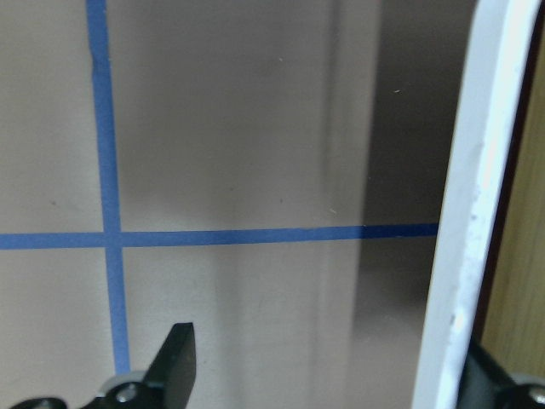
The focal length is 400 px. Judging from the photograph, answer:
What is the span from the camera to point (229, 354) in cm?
30.8

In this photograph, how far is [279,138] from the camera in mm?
267

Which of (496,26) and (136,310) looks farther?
(136,310)

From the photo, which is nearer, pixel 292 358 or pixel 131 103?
pixel 131 103

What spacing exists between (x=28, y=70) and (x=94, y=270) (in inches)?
5.06

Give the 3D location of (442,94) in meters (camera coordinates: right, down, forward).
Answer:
(0.117, -0.078, 0.285)

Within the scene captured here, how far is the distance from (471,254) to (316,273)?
182mm

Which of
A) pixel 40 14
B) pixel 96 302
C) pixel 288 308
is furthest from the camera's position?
pixel 288 308

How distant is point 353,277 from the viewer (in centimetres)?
31.2

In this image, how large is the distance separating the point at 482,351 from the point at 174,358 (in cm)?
9.0

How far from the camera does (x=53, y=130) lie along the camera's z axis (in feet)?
0.77

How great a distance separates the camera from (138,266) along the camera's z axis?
0.27 meters

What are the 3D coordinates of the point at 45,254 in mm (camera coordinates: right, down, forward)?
(-151, 33, 256)

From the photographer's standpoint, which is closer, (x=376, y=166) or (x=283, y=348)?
(x=376, y=166)

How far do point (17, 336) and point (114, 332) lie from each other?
2.43 inches

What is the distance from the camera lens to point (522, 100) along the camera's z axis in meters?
0.14

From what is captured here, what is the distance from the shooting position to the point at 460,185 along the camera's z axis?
133mm

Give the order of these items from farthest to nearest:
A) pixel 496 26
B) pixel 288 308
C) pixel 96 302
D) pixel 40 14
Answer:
pixel 288 308
pixel 96 302
pixel 40 14
pixel 496 26

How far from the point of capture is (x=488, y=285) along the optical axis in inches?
6.32

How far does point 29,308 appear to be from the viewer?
0.864 ft

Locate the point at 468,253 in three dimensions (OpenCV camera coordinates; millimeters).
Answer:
(61, 16, 127)

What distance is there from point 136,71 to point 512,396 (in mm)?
235

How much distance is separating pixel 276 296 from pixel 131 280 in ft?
0.34
